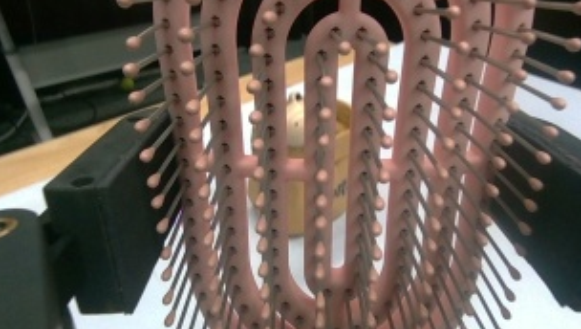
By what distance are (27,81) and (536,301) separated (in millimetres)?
1631

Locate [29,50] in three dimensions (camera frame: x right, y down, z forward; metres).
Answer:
(-0.891, -0.390, 1.466)

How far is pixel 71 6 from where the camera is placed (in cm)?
150.5

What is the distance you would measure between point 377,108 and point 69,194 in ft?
0.175

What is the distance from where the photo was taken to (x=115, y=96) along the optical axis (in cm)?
205.2

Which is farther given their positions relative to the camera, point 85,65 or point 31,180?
point 85,65

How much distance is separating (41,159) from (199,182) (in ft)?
1.324

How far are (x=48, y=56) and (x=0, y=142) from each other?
34.5cm

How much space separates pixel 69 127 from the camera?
1.815m

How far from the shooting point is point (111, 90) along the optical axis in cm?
209.7

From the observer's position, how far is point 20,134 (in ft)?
5.098

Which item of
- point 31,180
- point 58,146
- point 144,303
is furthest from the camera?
point 58,146

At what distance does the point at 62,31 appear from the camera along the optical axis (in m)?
1.521

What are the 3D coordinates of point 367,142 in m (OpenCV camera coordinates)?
(0.015, -0.004, 0.078)

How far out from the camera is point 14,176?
39.6 cm

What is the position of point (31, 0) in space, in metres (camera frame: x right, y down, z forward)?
(-0.855, -0.542, 1.416)

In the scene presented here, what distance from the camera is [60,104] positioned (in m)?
1.978

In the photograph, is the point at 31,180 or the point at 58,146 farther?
the point at 58,146

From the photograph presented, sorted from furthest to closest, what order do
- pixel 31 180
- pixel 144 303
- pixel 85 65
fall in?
pixel 85 65 → pixel 31 180 → pixel 144 303

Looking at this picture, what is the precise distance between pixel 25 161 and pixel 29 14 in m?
1.285

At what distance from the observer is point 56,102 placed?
6.515 feet
